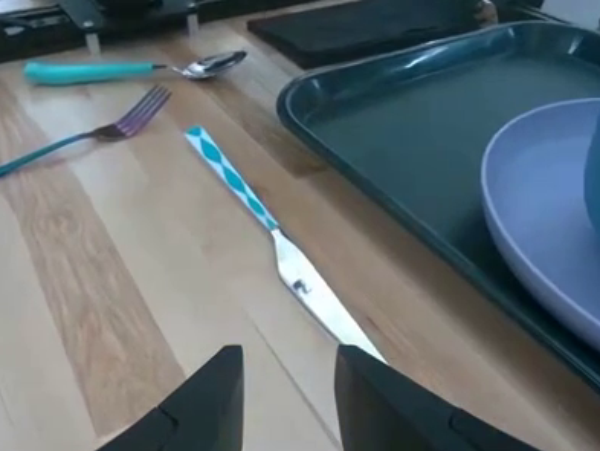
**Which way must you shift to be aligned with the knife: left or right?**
right

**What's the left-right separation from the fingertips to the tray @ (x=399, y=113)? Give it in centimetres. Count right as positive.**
11.2

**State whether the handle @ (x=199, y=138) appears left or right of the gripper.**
left

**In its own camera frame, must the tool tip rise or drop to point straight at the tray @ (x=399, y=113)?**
up

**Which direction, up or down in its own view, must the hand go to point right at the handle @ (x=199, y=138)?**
up

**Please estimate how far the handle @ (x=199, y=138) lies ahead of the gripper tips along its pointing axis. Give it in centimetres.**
26.9

